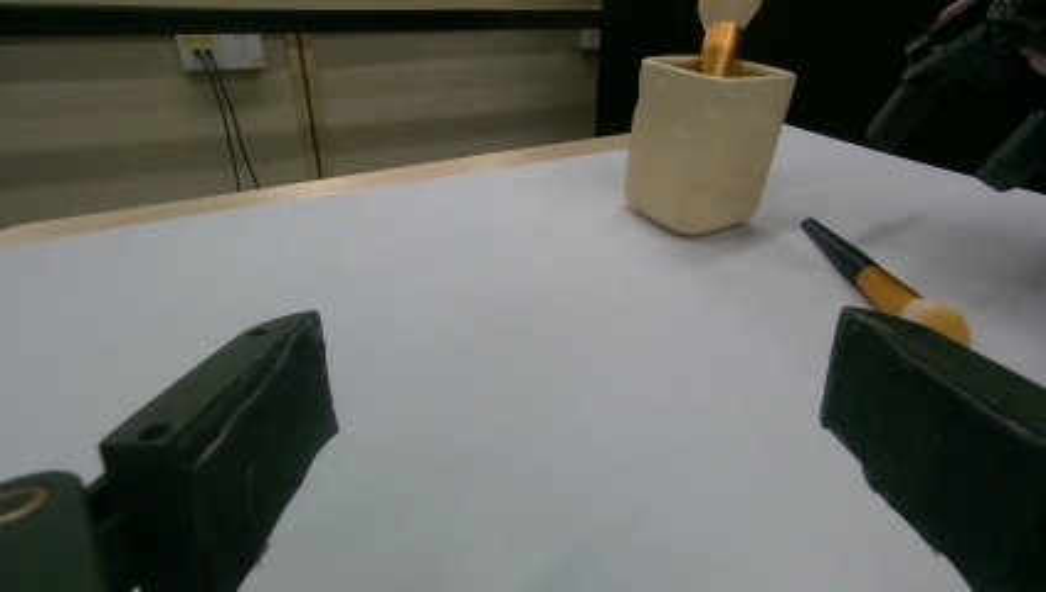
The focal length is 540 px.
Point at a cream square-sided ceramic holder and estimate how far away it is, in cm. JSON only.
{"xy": [709, 117], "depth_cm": 33.1}
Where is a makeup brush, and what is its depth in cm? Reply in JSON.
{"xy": [886, 292], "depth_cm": 30.0}
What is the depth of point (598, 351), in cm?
26.6
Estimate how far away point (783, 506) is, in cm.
19.3
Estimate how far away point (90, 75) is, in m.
1.097
